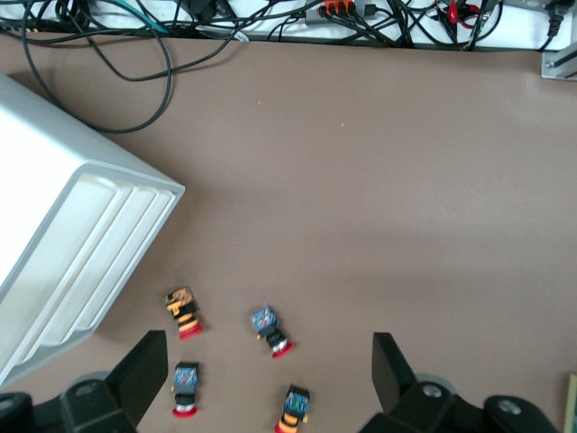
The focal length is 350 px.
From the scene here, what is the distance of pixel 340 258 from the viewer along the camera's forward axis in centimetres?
57.1

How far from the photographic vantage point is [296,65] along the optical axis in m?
0.567

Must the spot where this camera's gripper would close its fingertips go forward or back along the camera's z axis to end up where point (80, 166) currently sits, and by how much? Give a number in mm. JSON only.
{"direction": "forward", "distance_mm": 118}

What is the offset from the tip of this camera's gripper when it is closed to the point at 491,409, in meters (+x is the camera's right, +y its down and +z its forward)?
(0.066, -0.010, -0.068)

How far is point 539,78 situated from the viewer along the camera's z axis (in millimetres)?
570

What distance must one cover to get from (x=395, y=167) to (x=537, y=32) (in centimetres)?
32.5

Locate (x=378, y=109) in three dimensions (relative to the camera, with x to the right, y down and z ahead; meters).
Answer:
(0.142, -0.181, 0.569)

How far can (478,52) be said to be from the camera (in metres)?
0.569

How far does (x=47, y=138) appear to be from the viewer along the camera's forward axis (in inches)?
11.28

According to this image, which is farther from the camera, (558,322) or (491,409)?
(558,322)

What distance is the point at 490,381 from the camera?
0.575m

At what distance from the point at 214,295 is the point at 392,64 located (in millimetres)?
477

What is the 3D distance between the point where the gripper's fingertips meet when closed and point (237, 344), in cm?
43.6

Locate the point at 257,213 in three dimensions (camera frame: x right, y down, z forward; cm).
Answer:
(-5.5, -1.1, 56.9)

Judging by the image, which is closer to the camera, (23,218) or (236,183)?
(23,218)

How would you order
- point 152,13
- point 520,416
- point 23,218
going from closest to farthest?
point 520,416 → point 23,218 → point 152,13

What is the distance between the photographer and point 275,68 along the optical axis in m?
0.567

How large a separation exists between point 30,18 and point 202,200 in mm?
403

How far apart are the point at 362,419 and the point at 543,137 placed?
553 millimetres

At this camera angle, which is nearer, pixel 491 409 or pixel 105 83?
pixel 491 409

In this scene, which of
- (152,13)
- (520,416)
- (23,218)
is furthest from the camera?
(152,13)

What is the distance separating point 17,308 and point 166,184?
21.7cm

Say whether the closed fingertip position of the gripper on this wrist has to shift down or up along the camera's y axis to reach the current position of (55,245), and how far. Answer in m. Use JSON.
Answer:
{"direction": "up", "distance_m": 0.039}

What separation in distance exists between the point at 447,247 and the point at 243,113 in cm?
39.9

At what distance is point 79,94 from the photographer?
22.21 inches

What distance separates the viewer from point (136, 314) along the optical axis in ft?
1.863

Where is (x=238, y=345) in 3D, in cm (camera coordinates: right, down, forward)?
(-8.6, 20.5, 57.0)
